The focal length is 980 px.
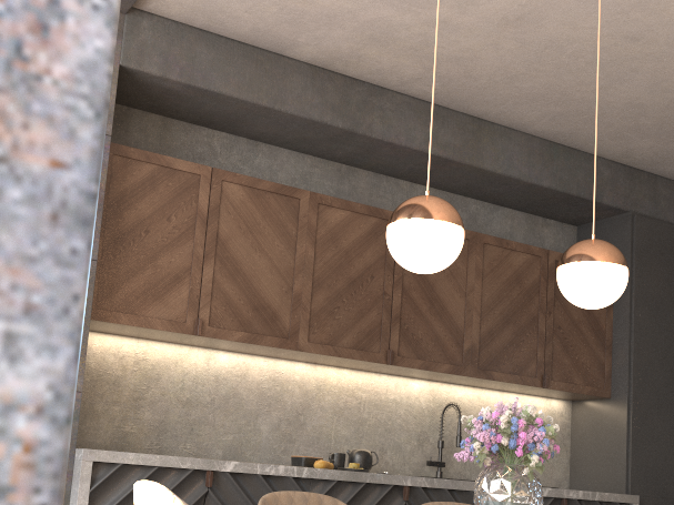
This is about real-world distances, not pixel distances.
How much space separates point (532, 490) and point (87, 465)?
2099mm

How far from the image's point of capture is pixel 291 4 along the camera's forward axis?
4.66 m

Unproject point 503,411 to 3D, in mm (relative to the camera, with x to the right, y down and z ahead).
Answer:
(520, 495, 3027)

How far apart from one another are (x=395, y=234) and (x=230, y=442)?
2.58 m

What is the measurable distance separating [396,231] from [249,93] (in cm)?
231

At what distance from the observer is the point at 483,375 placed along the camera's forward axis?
223 inches

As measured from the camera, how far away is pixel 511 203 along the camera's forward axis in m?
6.35

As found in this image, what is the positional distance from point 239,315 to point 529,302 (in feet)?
6.36

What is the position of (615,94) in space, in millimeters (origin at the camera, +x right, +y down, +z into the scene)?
(1501, -845, 5355)

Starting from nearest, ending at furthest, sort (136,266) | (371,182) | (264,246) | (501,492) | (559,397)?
(501,492) < (136,266) < (264,246) < (371,182) < (559,397)

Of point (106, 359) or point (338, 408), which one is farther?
point (338, 408)

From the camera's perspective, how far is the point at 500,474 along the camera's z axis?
292 cm

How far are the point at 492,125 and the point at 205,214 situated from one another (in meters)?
1.89

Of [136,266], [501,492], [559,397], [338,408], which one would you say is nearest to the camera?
[501,492]

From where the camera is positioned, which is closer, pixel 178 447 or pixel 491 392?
pixel 178 447

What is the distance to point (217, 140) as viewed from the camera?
5.44 m

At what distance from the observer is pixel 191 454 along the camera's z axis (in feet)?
16.5

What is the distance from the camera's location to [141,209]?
188 inches

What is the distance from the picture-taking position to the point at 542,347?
5.93 m

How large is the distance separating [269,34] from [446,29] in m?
0.88

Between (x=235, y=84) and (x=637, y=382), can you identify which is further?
(x=637, y=382)

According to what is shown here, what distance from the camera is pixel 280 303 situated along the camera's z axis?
5.07m

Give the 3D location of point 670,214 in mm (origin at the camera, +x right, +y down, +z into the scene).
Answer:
(2204, -247, 6512)
